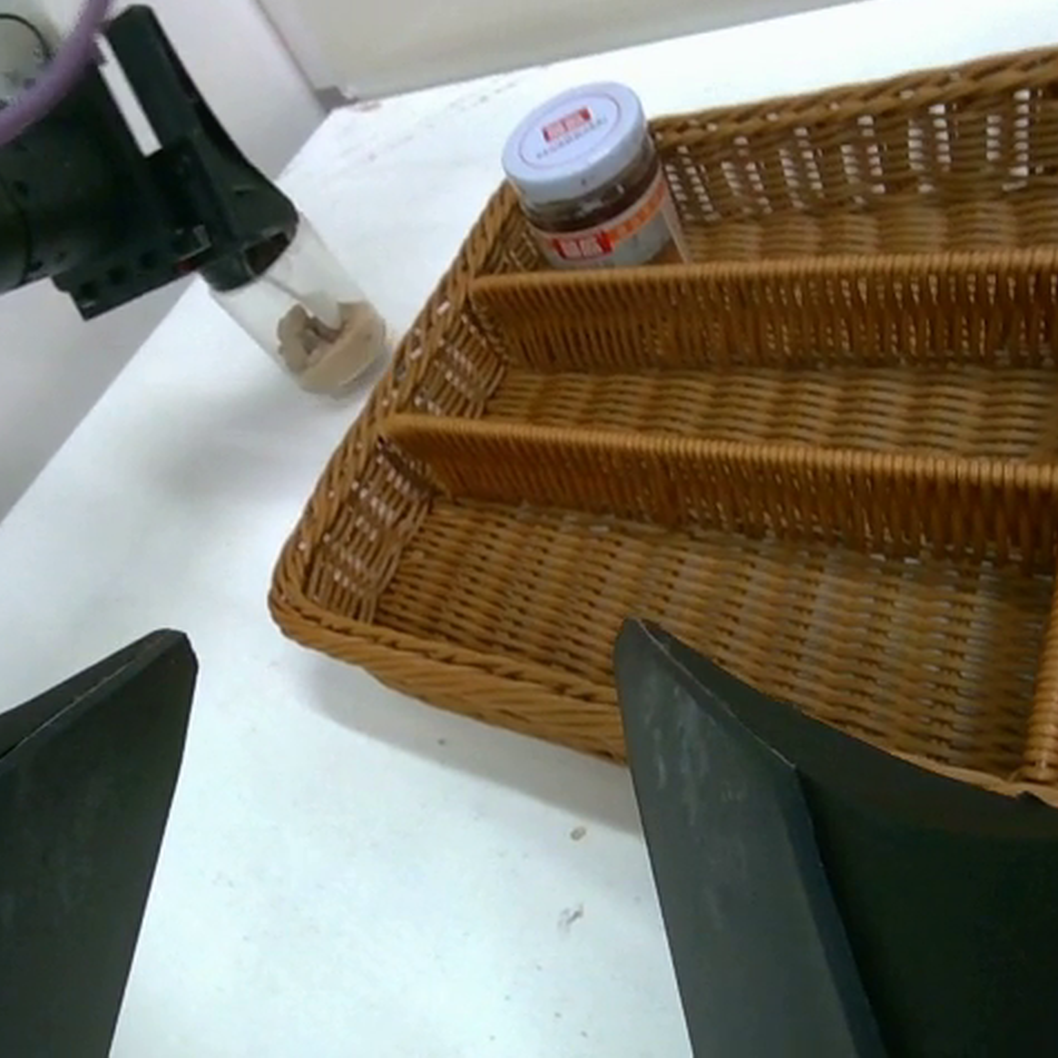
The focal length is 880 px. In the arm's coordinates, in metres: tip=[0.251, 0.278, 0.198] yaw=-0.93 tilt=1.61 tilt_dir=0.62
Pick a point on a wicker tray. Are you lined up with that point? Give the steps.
Wicker tray: at (791, 455)
Where the gripper would land if lowered straight down: (698, 935)
Gap right in the image ≈ 0.073 m
Gap up in the image ≈ 0.116 m
Image right, in the arm's axes = (cos(yaw), sin(yaw)) = (cos(-0.93), sin(-0.93)) = (0.598, -0.802)
Image up, in the arm's axes = (-sin(yaw), cos(yaw)) = (0.802, 0.598)
Move = gap right · image right + gap up · image up = 0.073 · (0.598, -0.802) + 0.116 · (0.802, 0.598) = (0.137, 0.011) m
Goal = tip + move = (0.251, 0.278) + (0.137, 0.011) = (0.388, 0.289) m
Length of the move = √(0.137² + 0.011²) = 0.137 m
Lined up (within 0.02 m)? 0.137 ≥ 0.02, so no
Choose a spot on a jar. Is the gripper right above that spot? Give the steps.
Jar: at (578, 161)
Where the gripper would land if lowered straight down: (698, 935)
Gap right in the image ≈ 0.040 m (measured in the arm's xy plane; from this camera angle, the point appears left of the landing spot)
Gap up in the image ≈ 0.262 m
Image right, in the arm's axes = (cos(yaw), sin(yaw)) = (cos(-0.93), sin(-0.93)) = (0.598, -0.802)
Image up, in the arm's axes = (-sin(yaw), cos(yaw)) = (0.802, 0.598)
Move = gap right · image right + gap up · image up = 0.040 · (0.598, -0.802) + 0.262 · (0.802, 0.598) = (0.234, 0.125) m
Goal = tip + move = (0.251, 0.278) + (0.234, 0.125) = (0.485, 0.403) m
Length of the move = √(0.234² + 0.125²) = 0.265 m
Lined up (within 0.02 m)? 0.265 ≥ 0.02, so no
